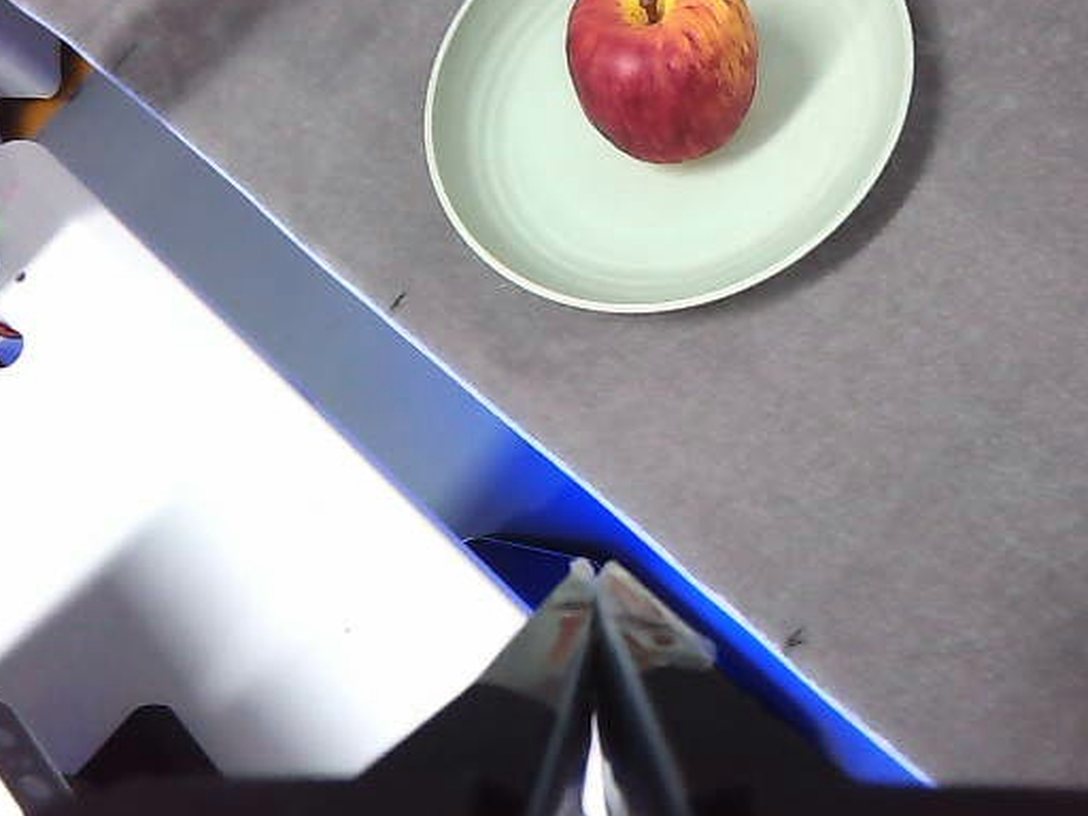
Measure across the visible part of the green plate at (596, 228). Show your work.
Physical size ≈ 20.1 cm
Edge pixels: (426, 108), (906, 108)
Size in pixels = 906 − 426 = 480 px
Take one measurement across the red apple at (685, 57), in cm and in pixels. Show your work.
Physical size ≈ 7.1 cm
Edge pixels: (568, 57), (757, 57)
Size in pixels = 757 − 568 = 189 px
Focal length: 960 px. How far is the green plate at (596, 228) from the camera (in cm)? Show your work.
Distance from the camera = focal length × physical size ÷ size in pixels = 960 × 20.1 ÷ 480 = 40.2 cm
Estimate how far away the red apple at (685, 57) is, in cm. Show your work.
Distance from the camera = focal length × physical size ÷ size in pixels = 960 × 7.1 ÷ 189 = 36.1 cm
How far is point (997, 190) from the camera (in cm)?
36.9
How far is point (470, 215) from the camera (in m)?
0.40
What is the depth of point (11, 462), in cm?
44.4
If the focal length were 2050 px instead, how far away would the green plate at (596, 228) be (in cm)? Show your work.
Distance from the camera = focal length × physical size ÷ size in pixels = 2050 × 20.1 ÷ 480 = 85.8 cm
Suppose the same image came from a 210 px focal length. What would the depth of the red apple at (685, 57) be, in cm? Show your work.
Distance from the camera = focal length × physical size ÷ size in pixels = 210 × 7.1 ÷ 189 = 7.9 cm
